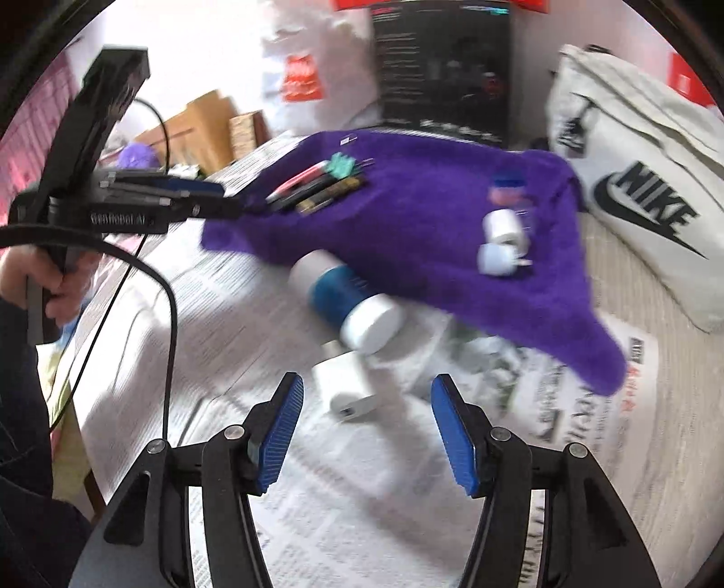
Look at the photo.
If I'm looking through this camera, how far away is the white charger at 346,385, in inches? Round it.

5 in

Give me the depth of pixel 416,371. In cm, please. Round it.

17 cm

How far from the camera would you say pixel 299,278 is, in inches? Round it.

7 in

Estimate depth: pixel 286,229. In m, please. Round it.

0.21 m

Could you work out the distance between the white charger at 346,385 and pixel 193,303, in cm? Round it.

18 cm

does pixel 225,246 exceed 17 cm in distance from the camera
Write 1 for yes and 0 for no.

1

